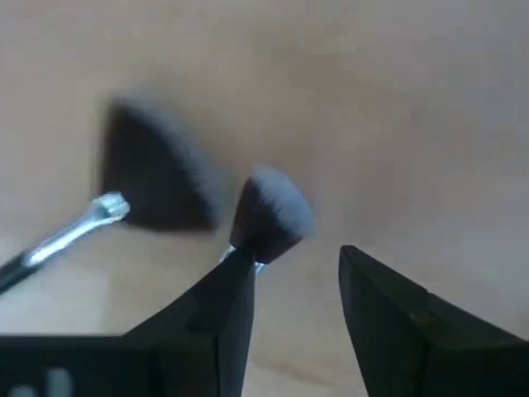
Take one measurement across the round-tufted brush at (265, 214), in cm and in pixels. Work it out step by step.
Real span ≈ 2.4 cm
Edges: (240, 198), (302, 239)
Span in the image = √((302 - 240)² + (239 - 198)²) = 74 px
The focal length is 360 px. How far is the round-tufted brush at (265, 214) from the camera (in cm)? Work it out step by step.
Depth = focal length × real span / span in the image = 360 × 2.4 / 74 = 11.7 cm
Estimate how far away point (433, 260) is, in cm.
11.3
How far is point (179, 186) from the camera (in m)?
0.111
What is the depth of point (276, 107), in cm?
9.9
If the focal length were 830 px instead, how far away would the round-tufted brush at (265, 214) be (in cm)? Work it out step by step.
Depth = focal length × real span / span in the image = 830 × 2.4 / 74 = 26.9 cm
